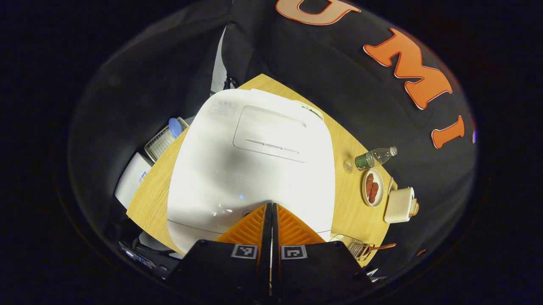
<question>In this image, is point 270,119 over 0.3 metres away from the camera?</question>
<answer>Nope.</answer>
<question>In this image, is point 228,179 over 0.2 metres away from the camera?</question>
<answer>Nope.</answer>
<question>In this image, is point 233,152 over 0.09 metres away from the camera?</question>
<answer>Yep.</answer>
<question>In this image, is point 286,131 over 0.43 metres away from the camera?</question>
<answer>Nope.</answer>
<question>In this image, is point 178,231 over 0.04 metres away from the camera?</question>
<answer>Yep.</answer>
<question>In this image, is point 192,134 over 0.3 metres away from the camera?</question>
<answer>Nope.</answer>
